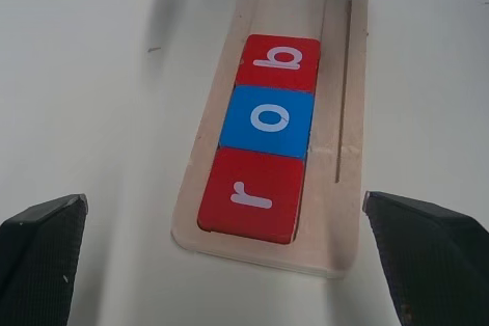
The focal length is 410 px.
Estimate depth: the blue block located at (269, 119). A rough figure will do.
~5 in
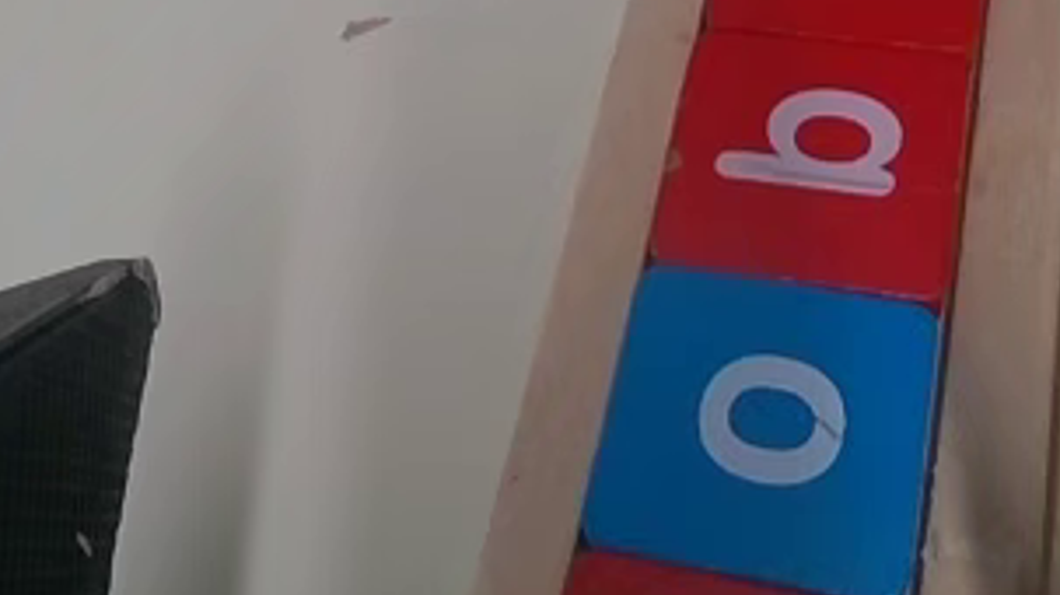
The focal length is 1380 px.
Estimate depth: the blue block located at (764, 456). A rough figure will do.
~5 in
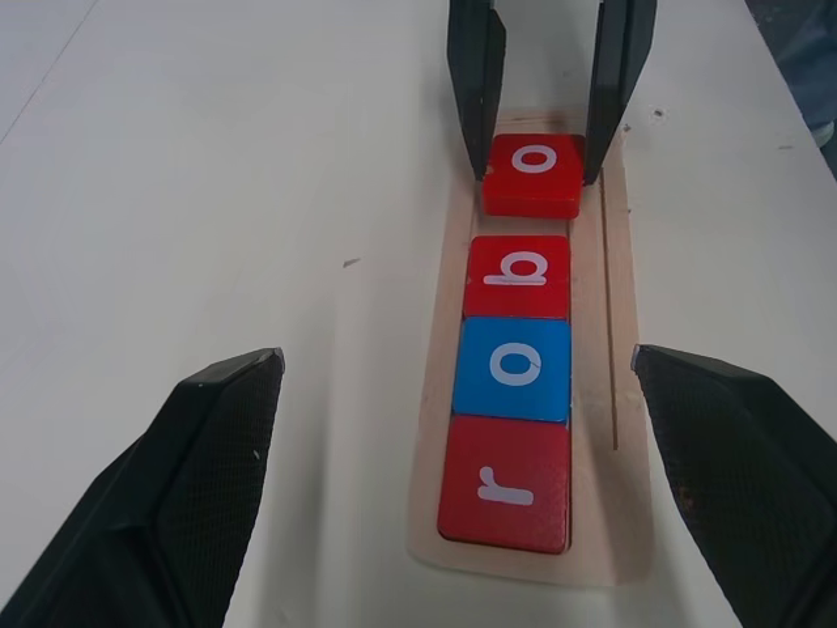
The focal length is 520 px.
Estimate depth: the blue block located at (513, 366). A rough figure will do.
~5 in
